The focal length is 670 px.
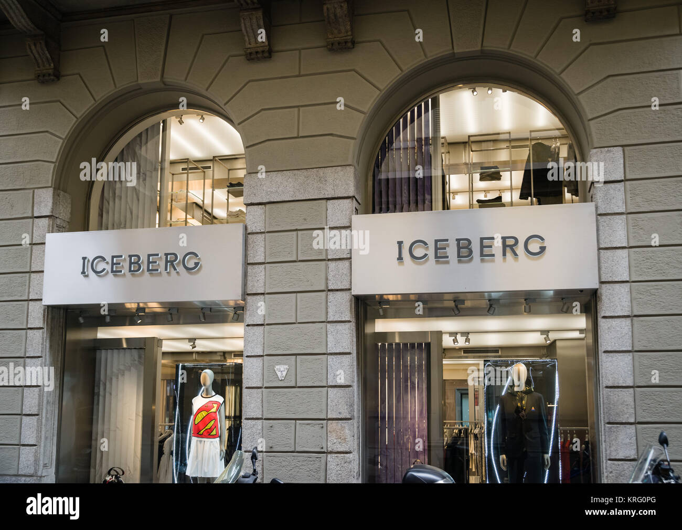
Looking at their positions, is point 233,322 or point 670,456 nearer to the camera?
point 670,456

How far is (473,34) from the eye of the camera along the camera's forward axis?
32.0 ft

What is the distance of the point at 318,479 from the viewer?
9.09m

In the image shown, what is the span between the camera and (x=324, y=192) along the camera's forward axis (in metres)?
9.88

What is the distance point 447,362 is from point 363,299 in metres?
1.51

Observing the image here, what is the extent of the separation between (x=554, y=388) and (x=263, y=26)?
679cm

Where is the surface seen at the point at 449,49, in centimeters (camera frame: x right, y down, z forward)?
(159, -314, 981)

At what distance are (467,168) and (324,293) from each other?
2.92 m

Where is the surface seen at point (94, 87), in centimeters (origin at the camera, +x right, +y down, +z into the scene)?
(-404, -290, 1105)

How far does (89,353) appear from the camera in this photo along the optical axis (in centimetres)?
1112

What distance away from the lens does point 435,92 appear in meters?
10.6

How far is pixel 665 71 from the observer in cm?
912

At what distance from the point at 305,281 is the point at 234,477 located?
445 cm

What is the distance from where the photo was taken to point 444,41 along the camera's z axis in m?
9.85

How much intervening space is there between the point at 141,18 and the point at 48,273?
4.38m

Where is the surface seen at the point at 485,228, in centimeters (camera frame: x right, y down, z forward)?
(199, -51, 932)

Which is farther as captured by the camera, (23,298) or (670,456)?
(23,298)

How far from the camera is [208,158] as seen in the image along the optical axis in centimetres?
1114

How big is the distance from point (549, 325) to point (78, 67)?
853cm

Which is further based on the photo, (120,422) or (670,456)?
(120,422)

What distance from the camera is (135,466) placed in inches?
410
